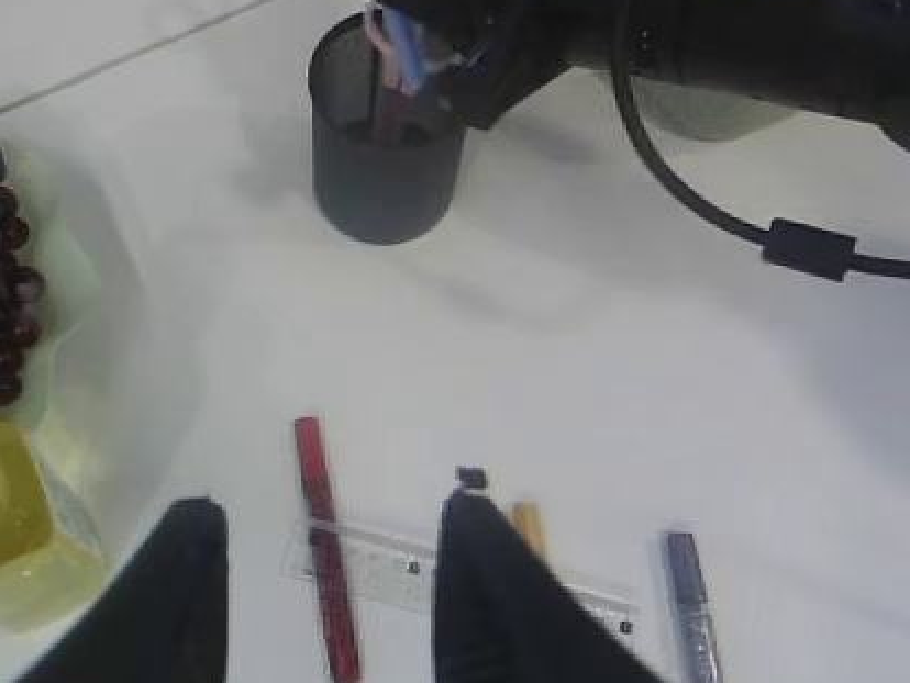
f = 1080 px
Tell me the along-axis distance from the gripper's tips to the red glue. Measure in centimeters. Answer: 34.1
